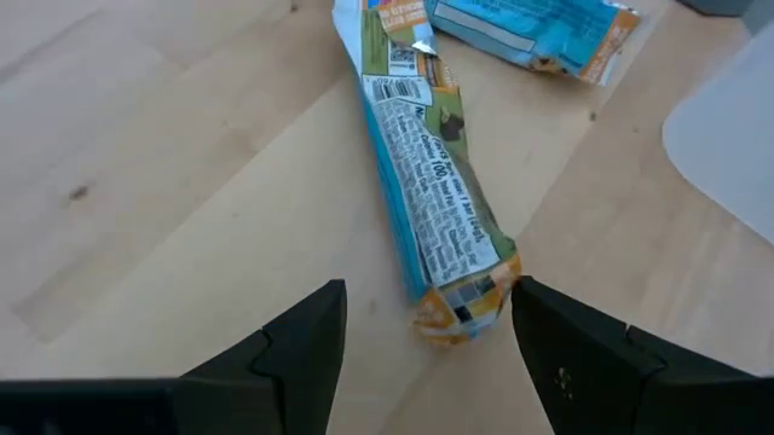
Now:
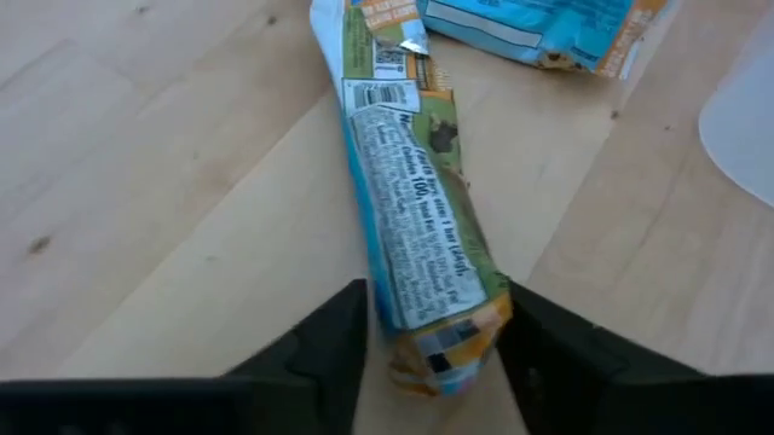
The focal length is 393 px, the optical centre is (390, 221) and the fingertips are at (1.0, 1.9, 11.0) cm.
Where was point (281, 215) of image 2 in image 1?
[300, 181]
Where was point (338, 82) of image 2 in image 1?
[358, 77]
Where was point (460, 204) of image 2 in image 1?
[472, 185]
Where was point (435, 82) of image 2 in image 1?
[444, 79]
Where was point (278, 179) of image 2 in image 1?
[298, 149]
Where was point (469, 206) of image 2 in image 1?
[478, 186]
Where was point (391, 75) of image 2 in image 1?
[404, 72]
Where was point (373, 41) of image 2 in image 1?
[388, 41]
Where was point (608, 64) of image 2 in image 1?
[590, 71]
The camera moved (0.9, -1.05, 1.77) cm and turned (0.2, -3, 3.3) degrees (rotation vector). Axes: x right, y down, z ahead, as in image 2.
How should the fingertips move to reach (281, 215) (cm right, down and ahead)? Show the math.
Match in image 1: (300, 181)
Lens distortion: small
With the camera's turn undone = (300, 181) rotated by (-0.2, 3, -3.3) degrees = (319, 187)
Disparity in x = 319 - 281 = 38 px
Pixels from centre = 319 - 390 = -71 px
Depth = (focal length · move right - pixels from centre · move ahead) / disparity = (393 · 0.9 - (-71) · 1.77) / 38 = (353.7 - (-125.67)) / 38 = 479.37 / 38 = 12.6 cm
Right of the camera = (x - centre x) · depth / focal length = (281 - 390) · 12.6 / 393 = -3.5 cm
Down from the camera = (y - centre y) · depth / focal length = (215 - 221) · 12.6 / 393 = -0.2 cm
From the fingertips = (right, down, depth) - fingertips = (-3.5, -0.2, 12.6) - (1.0, 1.9, 11.0) = (-4.5, -2.1, 1.6) cm
Between the fingers? no
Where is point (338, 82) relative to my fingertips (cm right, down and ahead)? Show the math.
Match in image 1: (358, 77)
Lens distortion: small
With the camera's turn undone = (358, 77) rotated by (-0.2, 3, -3.3) degrees = (371, 81)
Disparity in x = 371 - 338 = 33 px
Pixels from centre = 371 - 390 = -19 px
Depth = (focal length · move right - pixels from centre · move ahead) / disparity = (393 · 0.9 - (-19) · 1.77) / 33 = (353.7 - (-33.63)) / 33 = 387.33 / 33 = 11.7 cm
Right of the camera = (x - centre x) · depth / focal length = (338 - 390) · 11.7 / 393 = -1.5 cm
Down from the camera = (y - centre y) · depth / focal length = (82 - 221) · 11.7 / 393 = -4.1 cm
From the fingertips = (right, down, depth) - fingertips = (-1.5, -4.1, 11.7) - (1.0, 1.9, 11.0) = (-2.5, -6.0, 0.7) cm
Between the fingers? no
